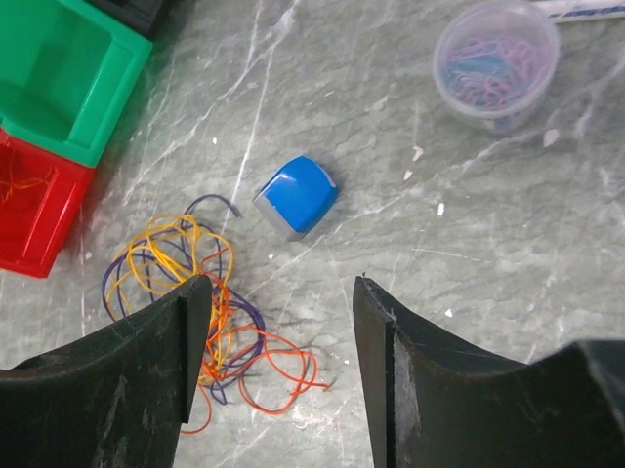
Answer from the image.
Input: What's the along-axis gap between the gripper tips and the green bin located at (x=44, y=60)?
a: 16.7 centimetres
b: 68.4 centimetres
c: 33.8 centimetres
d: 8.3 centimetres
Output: c
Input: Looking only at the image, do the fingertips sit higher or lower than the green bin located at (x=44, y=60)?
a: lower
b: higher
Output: a
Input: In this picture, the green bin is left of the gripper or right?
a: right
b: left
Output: b
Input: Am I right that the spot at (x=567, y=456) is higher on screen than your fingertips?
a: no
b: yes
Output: a
